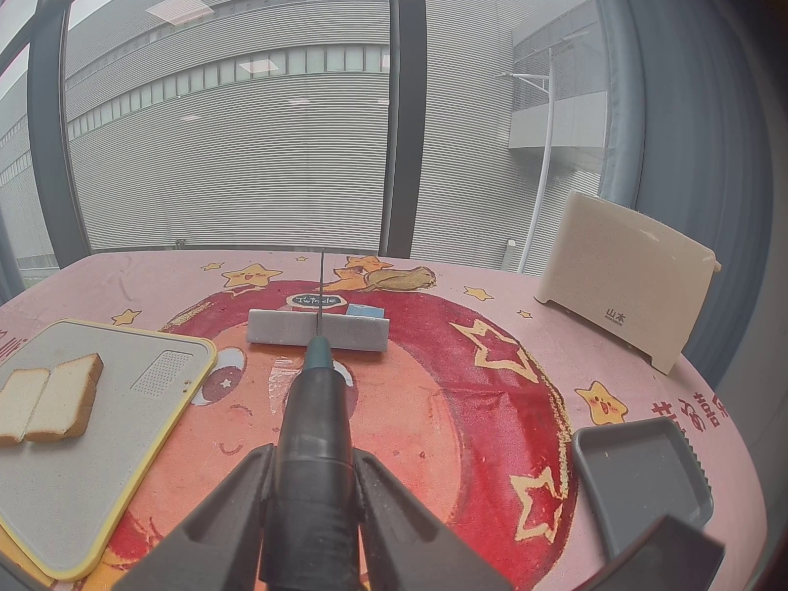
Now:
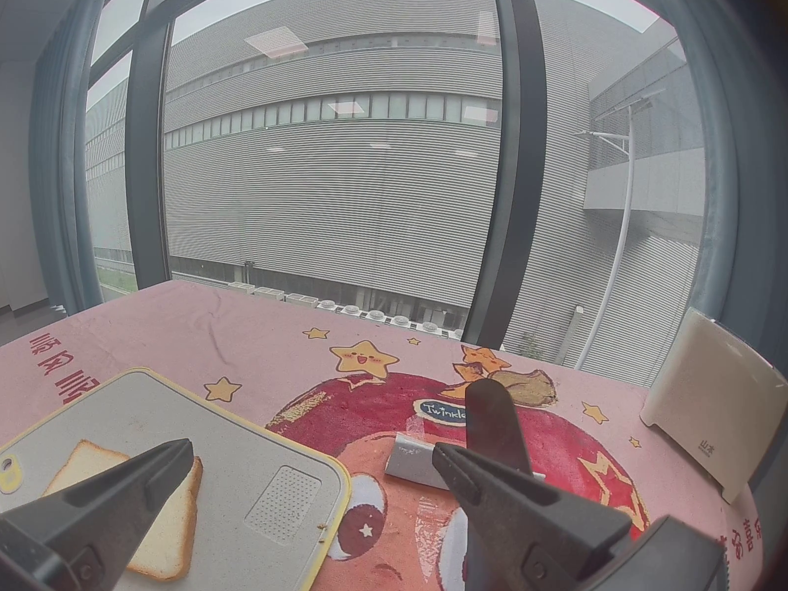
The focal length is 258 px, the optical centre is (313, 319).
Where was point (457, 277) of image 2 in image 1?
[362, 210]
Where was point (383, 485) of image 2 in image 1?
[247, 352]
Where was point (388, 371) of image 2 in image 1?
[269, 281]
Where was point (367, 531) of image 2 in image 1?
[226, 384]
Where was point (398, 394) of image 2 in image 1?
[275, 294]
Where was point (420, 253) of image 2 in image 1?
[324, 193]
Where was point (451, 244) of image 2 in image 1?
[352, 180]
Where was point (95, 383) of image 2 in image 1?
[25, 341]
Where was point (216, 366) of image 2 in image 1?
[122, 303]
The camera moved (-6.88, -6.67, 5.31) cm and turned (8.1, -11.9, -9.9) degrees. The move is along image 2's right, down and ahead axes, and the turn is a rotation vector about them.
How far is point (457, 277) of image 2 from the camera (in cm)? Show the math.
Match in image 1: (362, 210)
Lens distortion: too large to triangulate
Depth by eye ≈ 71.2 cm
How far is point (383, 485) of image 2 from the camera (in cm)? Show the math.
Match in image 1: (247, 352)
Lens distortion: too large to triangulate
Depth by eye ≈ 16.1 cm
